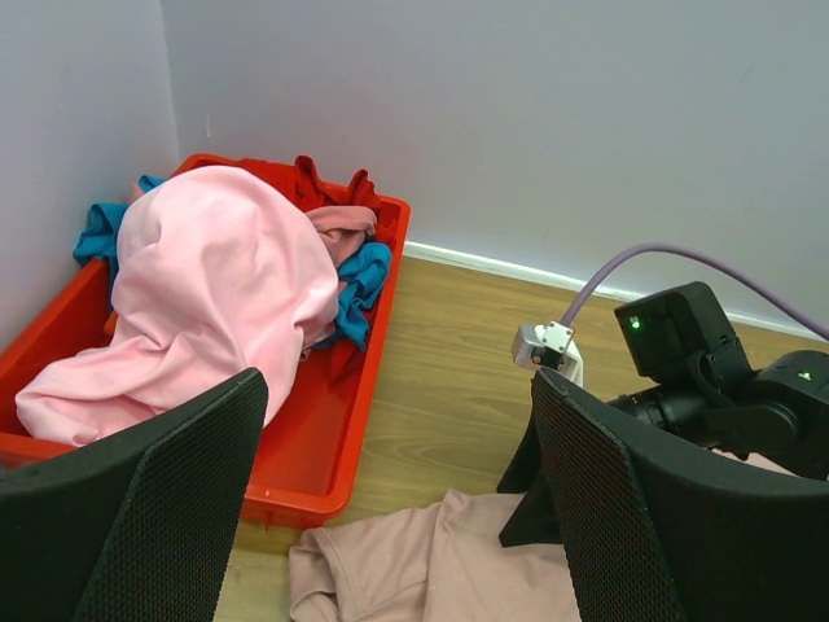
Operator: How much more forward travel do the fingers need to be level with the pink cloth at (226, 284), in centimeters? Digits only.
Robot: 21.1
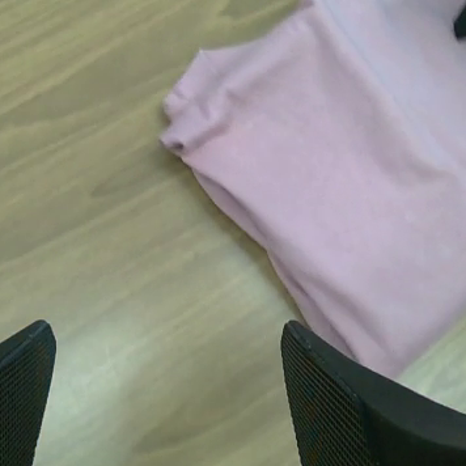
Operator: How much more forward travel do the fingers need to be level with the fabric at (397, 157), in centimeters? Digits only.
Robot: 15.8
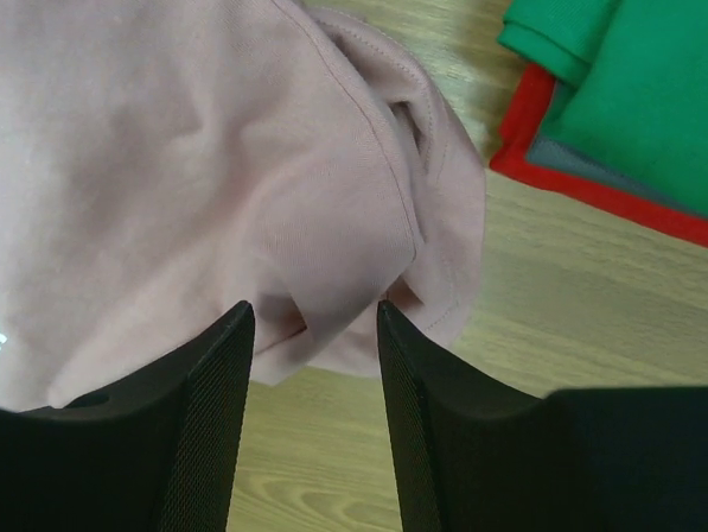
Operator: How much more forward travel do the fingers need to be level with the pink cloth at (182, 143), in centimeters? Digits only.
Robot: 4.2
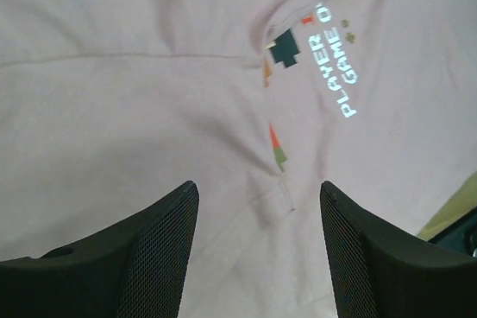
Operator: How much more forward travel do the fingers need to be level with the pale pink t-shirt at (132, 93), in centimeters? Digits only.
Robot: 8.4
